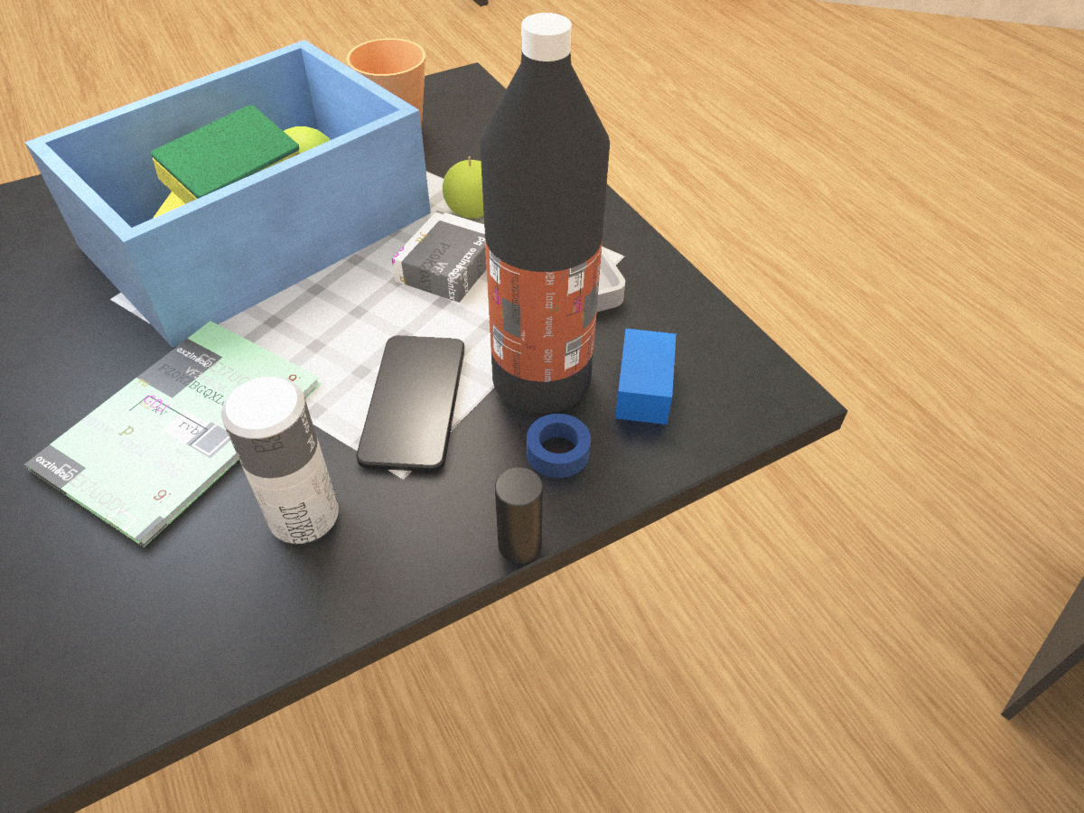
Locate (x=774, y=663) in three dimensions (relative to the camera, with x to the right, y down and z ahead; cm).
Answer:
(39.0, 43.0, 137.6)

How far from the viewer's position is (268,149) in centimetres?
79.3

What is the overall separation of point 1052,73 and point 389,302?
2.85 metres

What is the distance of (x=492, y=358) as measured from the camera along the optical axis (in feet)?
2.28

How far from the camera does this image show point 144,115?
80.2cm

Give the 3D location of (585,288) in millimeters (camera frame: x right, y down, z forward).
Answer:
(33, -88, 615)

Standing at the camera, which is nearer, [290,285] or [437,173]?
[290,285]

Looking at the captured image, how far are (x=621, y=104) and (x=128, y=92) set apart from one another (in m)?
1.55

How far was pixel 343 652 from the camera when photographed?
56.1cm

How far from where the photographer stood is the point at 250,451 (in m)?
0.53

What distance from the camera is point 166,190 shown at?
861mm

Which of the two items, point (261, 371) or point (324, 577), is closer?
point (324, 577)

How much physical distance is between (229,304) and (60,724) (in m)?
0.38

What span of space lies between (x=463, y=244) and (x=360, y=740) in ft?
2.82

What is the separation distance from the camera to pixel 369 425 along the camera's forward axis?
681 millimetres

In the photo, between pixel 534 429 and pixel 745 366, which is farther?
pixel 745 366

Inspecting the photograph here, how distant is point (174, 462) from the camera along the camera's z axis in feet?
2.15
